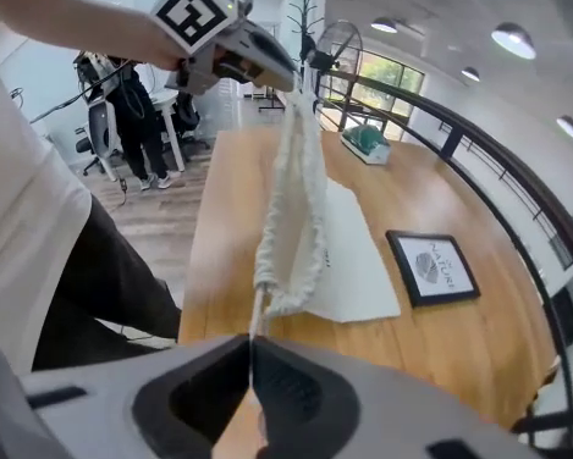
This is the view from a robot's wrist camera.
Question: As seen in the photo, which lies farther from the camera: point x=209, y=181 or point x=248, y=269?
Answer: point x=209, y=181

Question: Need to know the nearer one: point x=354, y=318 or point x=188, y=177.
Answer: point x=354, y=318

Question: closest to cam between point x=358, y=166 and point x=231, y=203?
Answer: point x=231, y=203

